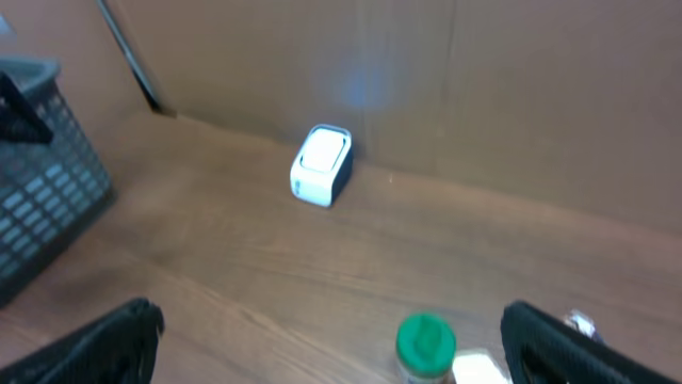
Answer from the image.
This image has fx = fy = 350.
| TCP correction for the green lid | 98 millimeters right and 237 millimeters down. |
| gripper approach distance the green lid | 206 millimeters. |
